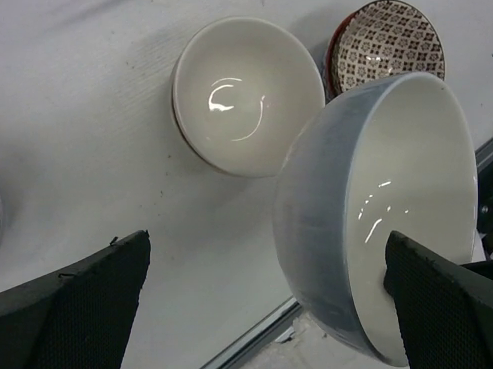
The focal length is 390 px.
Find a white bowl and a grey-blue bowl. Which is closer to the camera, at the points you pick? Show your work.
White bowl: pixel (249, 94), depth ≈ 35.9 cm
Grey-blue bowl: pixel (378, 209), depth ≈ 21.1 cm
Compare the depths: 21.1 < 35.9
Closer: grey-blue bowl
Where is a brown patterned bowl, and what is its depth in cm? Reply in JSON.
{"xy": [388, 39], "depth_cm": 37.9}
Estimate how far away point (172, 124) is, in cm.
34.5
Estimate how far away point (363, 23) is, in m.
0.348
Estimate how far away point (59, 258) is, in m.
0.318
